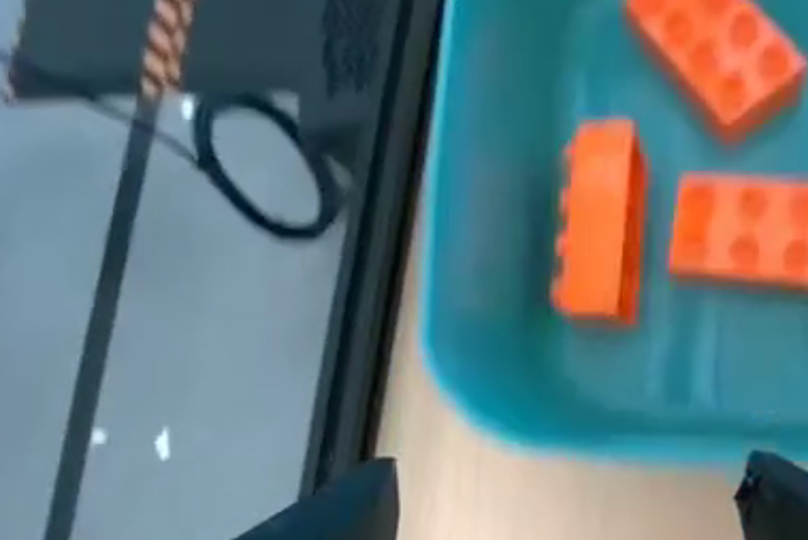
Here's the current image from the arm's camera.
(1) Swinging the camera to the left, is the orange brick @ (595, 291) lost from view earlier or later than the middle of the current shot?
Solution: earlier
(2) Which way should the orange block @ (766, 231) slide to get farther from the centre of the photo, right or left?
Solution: right
